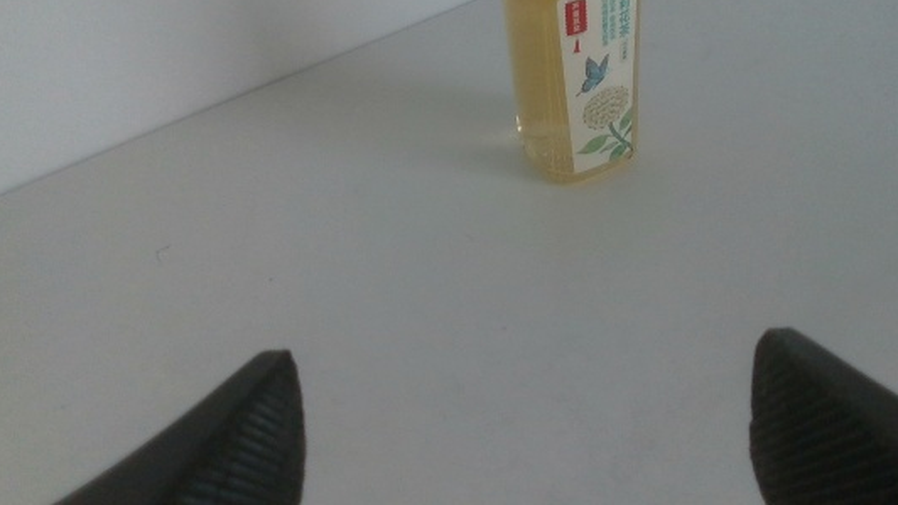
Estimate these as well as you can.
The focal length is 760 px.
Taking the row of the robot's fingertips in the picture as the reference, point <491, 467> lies below it.
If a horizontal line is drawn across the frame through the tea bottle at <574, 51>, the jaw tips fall below it.
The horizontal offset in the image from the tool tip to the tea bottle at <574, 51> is 3 centimeters to the right.
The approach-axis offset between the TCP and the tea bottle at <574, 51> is 26 centimeters.
